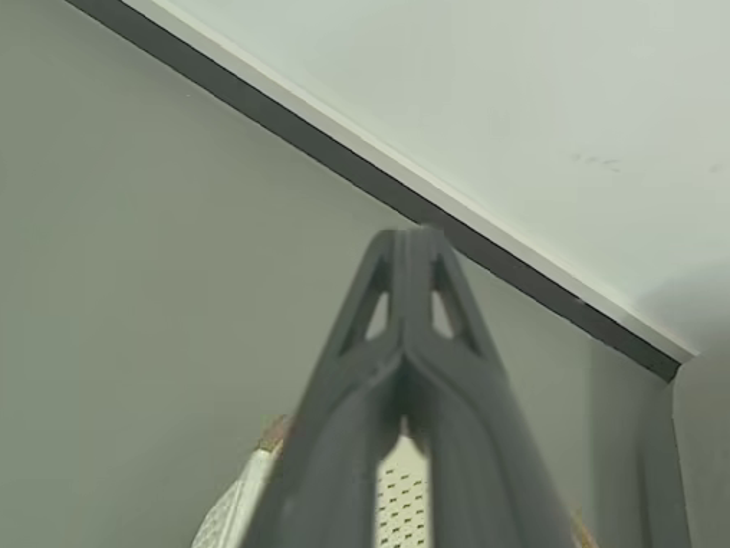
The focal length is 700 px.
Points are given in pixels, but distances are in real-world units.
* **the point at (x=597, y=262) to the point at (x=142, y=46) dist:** 23 in
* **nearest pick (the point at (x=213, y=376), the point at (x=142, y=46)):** the point at (x=213, y=376)
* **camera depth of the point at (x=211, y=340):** 25 in
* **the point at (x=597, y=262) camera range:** 33 in
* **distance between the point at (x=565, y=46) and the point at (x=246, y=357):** 17 in
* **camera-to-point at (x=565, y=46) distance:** 26 in
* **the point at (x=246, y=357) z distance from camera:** 25 in
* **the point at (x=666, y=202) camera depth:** 30 in
